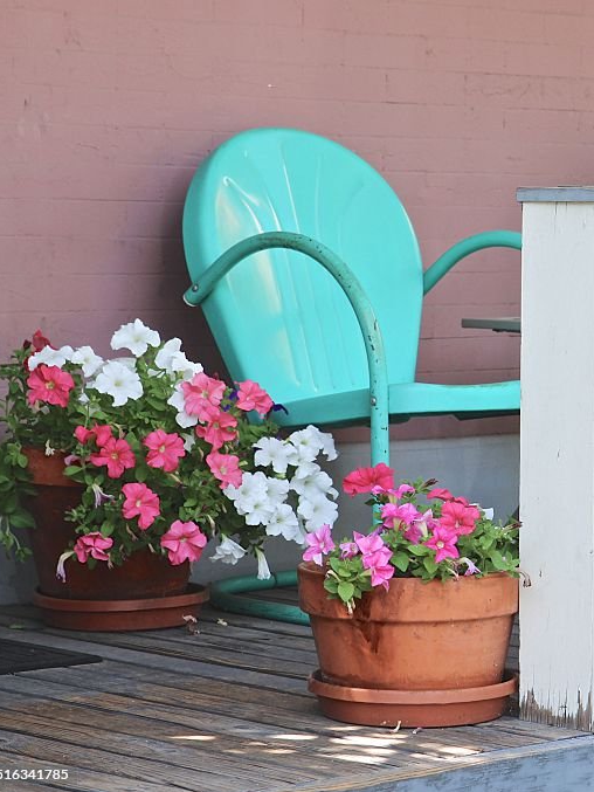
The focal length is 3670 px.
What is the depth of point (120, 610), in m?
6.68
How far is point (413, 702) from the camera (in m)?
5.17
